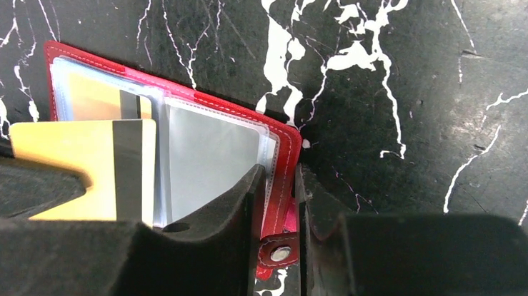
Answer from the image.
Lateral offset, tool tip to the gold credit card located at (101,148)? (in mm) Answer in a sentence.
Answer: Centering the tool tip on the gold credit card located at (101,148) calls for a sideways translation of 87 millimetres to the left.
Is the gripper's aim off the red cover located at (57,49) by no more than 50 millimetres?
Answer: Nope.
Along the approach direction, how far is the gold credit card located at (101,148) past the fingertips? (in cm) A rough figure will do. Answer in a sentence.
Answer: Moving straight along its axis, the tool tip reaches the level of the gold credit card located at (101,148) after 1 centimetre.
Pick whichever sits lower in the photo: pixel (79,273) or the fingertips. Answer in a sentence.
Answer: In the photo, pixel (79,273) appears lower than the fingertips.
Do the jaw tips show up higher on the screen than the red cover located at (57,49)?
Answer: Nope.
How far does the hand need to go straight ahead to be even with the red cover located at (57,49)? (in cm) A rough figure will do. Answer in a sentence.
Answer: In the gripper's forward direction, the gap from the tips to the red cover located at (57,49) measures 7 centimetres.
